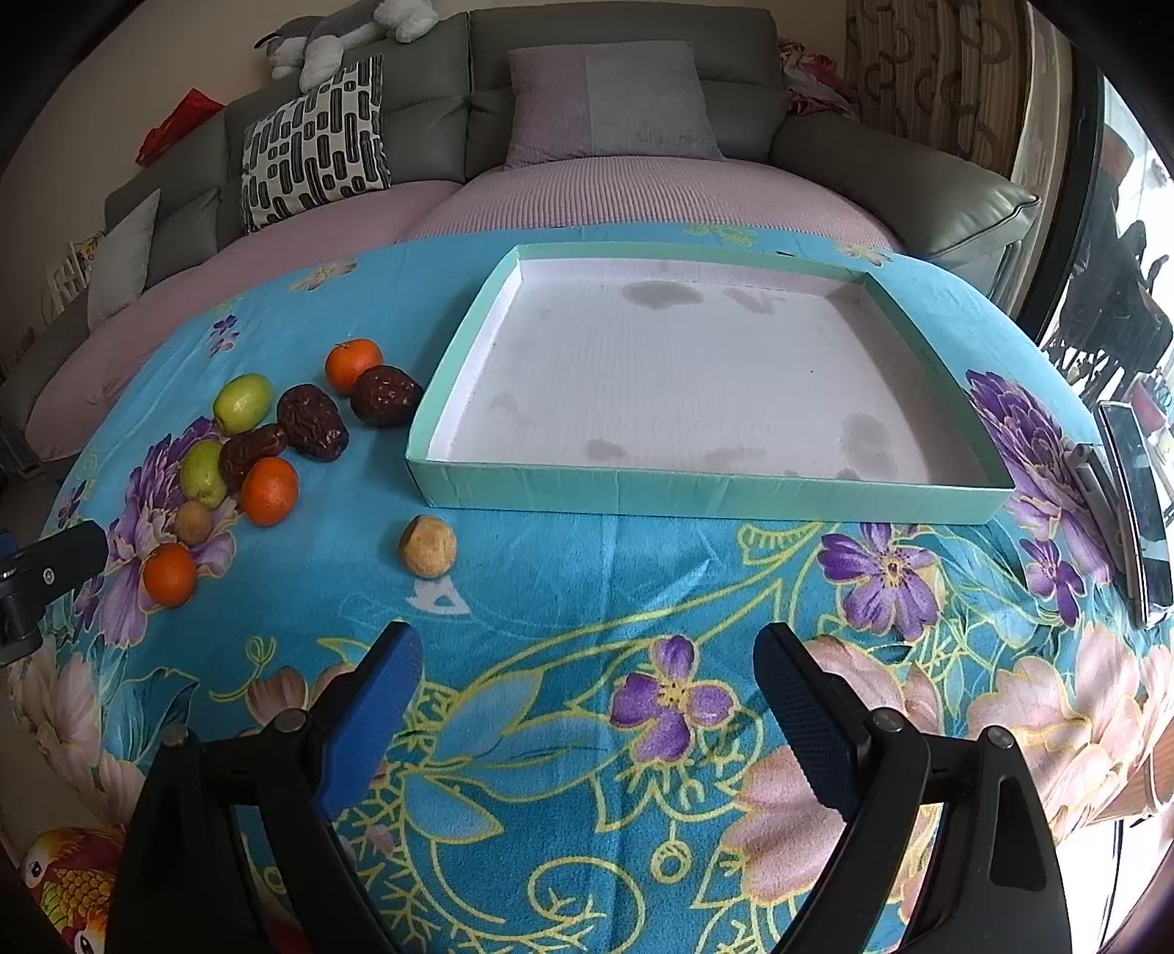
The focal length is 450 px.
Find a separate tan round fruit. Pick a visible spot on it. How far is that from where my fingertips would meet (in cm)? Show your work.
Where the fingertips would meet: pixel (588, 628), depth ≈ 12.9 cm
Separate tan round fruit: pixel (430, 541), depth ≈ 16.5 cm
Ahead = object depth - fingertip depth = 16.5 - 12.9 = 3.6 cm
Right of the fingertips ≈ -6.0 cm
Down from the fingertips ≈ -2.2 cm
Total distance = √(ahead² + right² + down²) = √(3.6² + (-6.0)² + (-2.2)²) = 7.3 cm
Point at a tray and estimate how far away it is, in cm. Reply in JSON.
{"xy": [654, 379], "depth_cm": 24.1}
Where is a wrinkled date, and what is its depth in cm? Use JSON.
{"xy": [307, 412], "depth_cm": 21.1}
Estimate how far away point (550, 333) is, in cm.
27.4
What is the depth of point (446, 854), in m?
0.108
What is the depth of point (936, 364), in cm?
21.3
